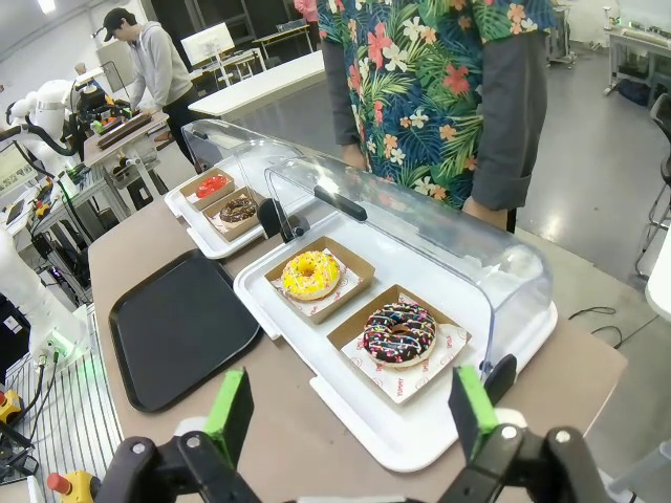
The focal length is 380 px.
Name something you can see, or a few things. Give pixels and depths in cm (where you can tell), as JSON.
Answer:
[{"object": "clear lid", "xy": [419, 235]}, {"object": "yellow donut", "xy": [311, 274], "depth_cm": 61.5}]

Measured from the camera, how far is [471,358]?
44.9 centimetres

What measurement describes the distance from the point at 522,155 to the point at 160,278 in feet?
2.412

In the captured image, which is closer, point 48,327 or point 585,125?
point 48,327

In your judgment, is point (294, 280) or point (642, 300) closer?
point (294, 280)

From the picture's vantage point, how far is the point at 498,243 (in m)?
0.357

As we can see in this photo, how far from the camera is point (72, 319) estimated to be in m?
0.836

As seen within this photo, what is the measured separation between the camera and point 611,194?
1.791 meters

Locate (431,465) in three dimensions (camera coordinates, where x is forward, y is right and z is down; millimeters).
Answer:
(367, 105, 228)

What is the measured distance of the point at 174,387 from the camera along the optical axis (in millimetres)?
537

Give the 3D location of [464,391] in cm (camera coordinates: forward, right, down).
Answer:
(11.6, 4.3, 4.4)

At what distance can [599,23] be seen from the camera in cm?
316.7

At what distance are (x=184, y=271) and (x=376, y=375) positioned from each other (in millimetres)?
486

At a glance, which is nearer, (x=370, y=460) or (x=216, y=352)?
(x=370, y=460)

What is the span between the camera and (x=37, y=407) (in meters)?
0.730

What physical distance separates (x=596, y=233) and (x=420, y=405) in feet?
5.757

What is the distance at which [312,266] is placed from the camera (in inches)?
24.28

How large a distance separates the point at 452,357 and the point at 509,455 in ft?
1.230
